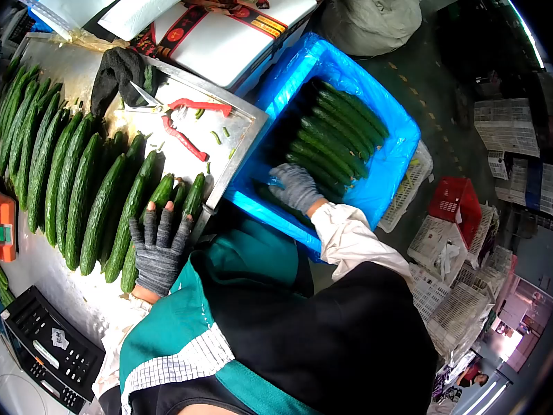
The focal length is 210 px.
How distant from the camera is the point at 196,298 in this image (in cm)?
18.9

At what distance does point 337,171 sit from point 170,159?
44.6 centimetres

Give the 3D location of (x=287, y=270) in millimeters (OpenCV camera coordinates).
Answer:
(20, 109, 358)

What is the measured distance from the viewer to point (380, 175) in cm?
55.2

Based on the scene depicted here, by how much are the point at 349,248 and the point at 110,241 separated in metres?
0.455

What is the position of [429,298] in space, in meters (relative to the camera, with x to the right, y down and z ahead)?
(1.163, 0.674, 1.179)

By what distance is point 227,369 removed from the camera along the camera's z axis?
0.131 m

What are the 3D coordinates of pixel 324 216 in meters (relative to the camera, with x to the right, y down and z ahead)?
(0.094, 0.018, 0.410)

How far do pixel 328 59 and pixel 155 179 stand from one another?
472 millimetres

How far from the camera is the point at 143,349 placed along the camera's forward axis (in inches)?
6.35

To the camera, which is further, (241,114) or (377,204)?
(377,204)

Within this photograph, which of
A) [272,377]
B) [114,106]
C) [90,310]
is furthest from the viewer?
[90,310]

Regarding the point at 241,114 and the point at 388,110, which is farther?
the point at 388,110

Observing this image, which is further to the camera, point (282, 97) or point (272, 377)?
point (282, 97)

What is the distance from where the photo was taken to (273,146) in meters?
0.576

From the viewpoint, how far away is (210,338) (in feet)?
0.497

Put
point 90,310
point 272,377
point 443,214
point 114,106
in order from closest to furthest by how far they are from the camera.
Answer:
point 272,377 → point 114,106 → point 90,310 → point 443,214

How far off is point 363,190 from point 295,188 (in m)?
0.263

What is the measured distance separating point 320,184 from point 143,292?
20.06 inches

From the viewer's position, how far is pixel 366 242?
349 millimetres

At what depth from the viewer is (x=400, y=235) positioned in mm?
1545

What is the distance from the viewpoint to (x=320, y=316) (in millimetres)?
189

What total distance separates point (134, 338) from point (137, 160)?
0.994 ft
